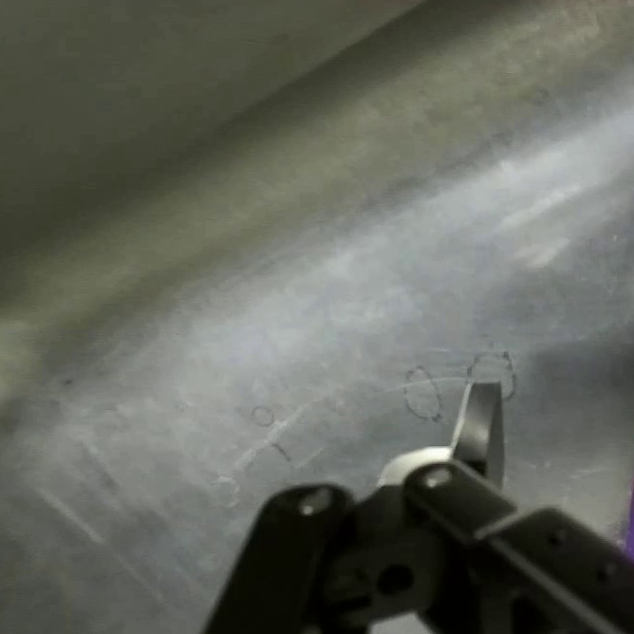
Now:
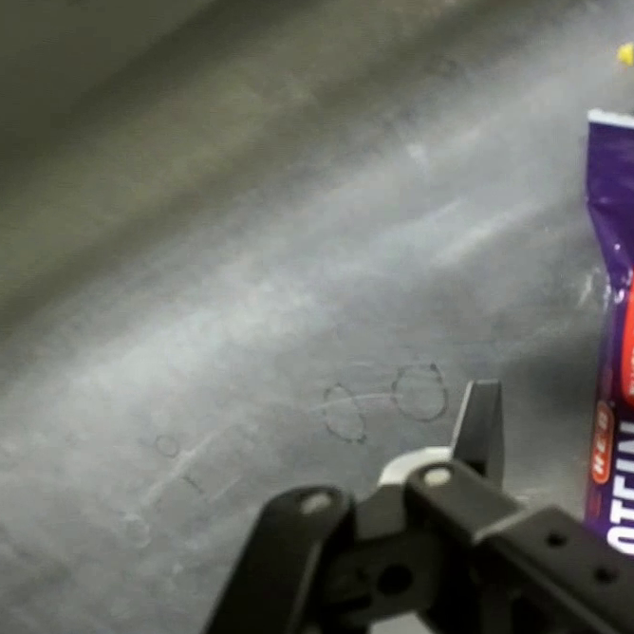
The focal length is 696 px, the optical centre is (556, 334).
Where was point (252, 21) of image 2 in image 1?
[376, 51]
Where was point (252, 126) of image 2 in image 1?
[368, 139]
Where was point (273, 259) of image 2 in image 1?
[374, 254]
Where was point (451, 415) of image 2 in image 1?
[519, 398]
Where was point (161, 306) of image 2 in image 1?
[272, 291]
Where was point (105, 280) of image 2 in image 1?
[226, 267]
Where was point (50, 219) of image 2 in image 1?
[186, 212]
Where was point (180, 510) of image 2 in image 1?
[270, 474]
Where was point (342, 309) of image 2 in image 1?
[430, 301]
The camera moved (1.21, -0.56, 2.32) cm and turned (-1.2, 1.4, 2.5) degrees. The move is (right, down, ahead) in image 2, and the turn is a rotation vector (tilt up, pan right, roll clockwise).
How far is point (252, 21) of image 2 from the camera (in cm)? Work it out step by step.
In image 1: (376, 51)
Lens distortion: small
Without the rotation = (376, 51) rotated by (1.2, -1.4, -2.5) degrees = (343, 40)
Parallax in x = 343 − 252 = 91 px
Pixels from centre = 343 − 556 = -213 px
Depth = (focal length × move right − pixels from centre × move ahead) / parallax = (696 × 1.21 − (-213) × 2.32) / 91 = (842.16 − (-494.16)) / 91 = 1336.32 / 91 = 14.7 cm
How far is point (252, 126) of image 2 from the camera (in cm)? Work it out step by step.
In image 1: (368, 139)
Lens distortion: small
Without the rotation = (368, 139) rotated by (1.2, -1.4, -2.5) degrees = (340, 131)
Parallax in x = 340 − 252 = 88 px
Pixels from centre = 340 − 556 = -216 px
Depth = (focal length × move right − pixels from centre × move ahead) / parallax = (696 × 1.21 − (-216) × 2.32) / 88 = (842.16 − (-501.12)) / 88 = 1343.28 / 88 = 15.3 cm
